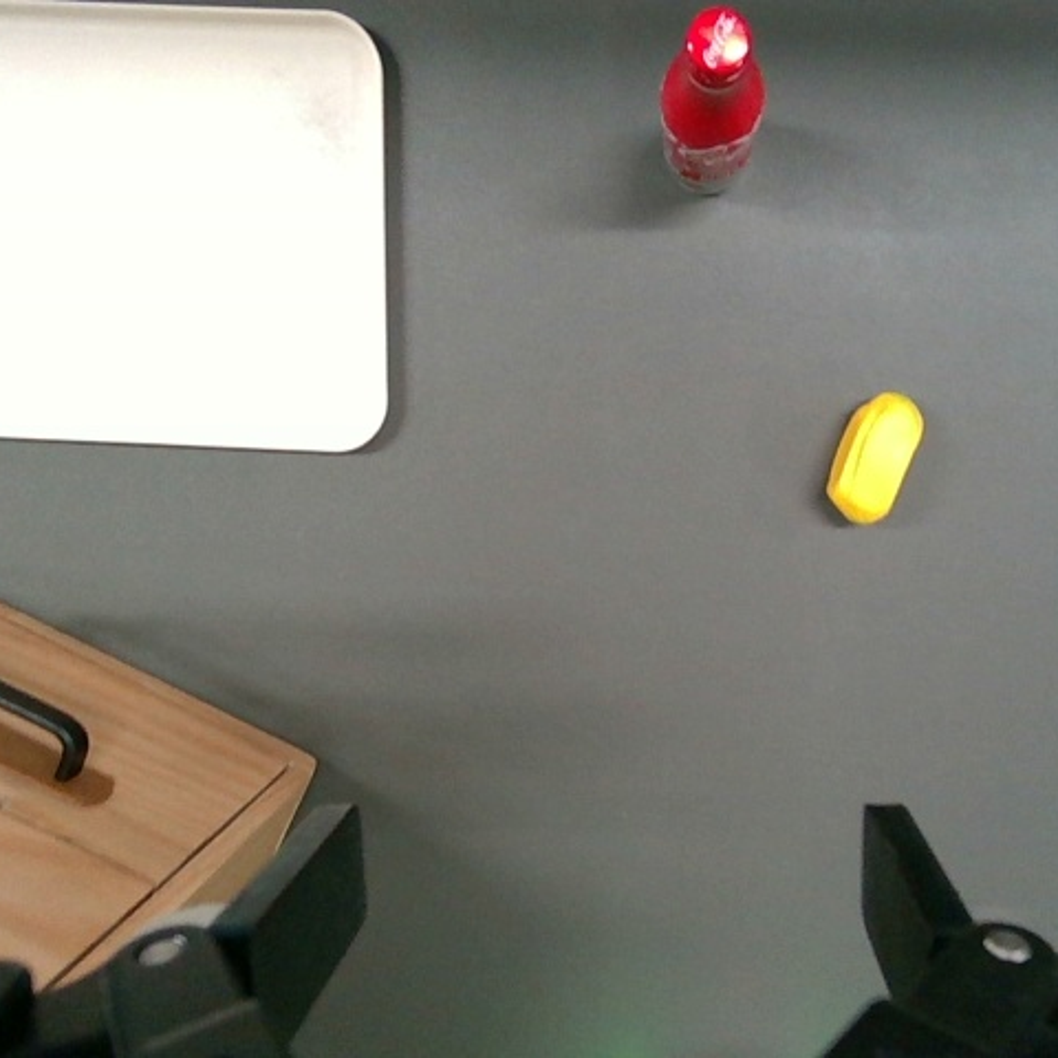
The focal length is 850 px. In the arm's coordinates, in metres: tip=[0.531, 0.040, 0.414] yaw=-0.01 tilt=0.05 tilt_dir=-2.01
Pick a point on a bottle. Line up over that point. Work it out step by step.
Bottle: pixel (713, 89)
Where the gripper would land: (656, 503)
Offset right in the image ≈ 0.033 m
Offset up in the image ≈ 0.203 m
Image right, in the arm's axes = (cos(yaw), sin(yaw)) = (cos(-0.01), sin(-0.01)) = (1.000, -0.010)
Image up, in the arm's axes = (-sin(yaw), cos(yaw)) = (0.010, 1.000)
Move = offset right * image right + offset up * image up = 0.033 * (1.000, -0.010) + 0.203 * (0.010, 1.000) = (0.035, 0.203) m
Target = tip + move = (0.531, 0.040) + (0.035, 0.203) = (0.566, 0.243) m
Length of the move = sqrt(0.035^2 + 0.203^2) = 0.206 m
Lined up before moving (within 0.02 m)? 0.206 >= 0.02, so no
